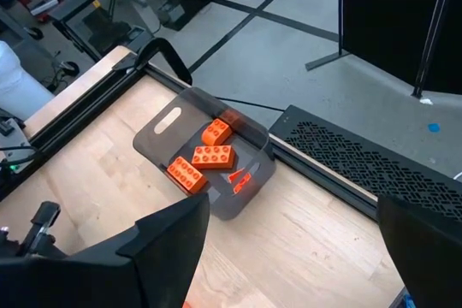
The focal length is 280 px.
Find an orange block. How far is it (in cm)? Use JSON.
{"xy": [188, 176], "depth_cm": 43.5}
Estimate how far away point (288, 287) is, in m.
0.343
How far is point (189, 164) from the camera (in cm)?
44.3
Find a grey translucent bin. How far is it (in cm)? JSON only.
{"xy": [163, 145], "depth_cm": 47.1}
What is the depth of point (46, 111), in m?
0.663
